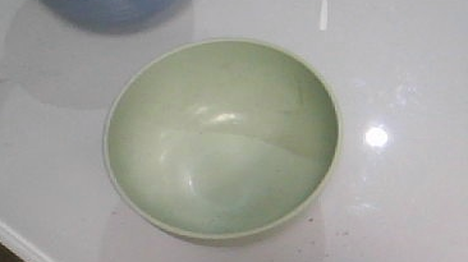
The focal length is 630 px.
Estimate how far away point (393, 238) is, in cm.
38.5
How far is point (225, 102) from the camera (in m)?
0.40
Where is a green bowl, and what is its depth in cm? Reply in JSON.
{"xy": [223, 131], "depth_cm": 39.9}
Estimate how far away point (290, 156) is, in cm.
38.8
